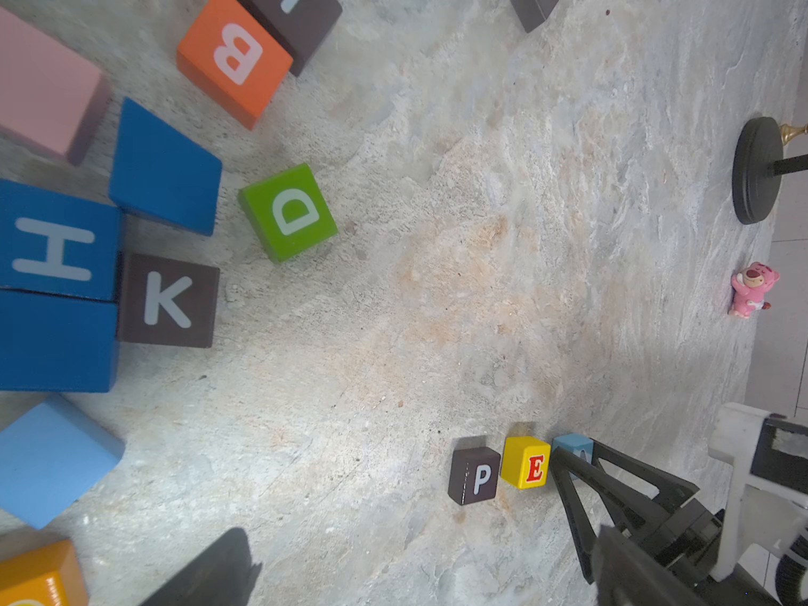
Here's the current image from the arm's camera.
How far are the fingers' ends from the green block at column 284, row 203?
13 centimetres
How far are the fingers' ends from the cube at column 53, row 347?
13 centimetres
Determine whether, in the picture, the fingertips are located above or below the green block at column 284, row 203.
below
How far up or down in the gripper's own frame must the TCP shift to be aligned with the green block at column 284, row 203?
up: 7 centimetres
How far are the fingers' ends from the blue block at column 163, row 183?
14 centimetres
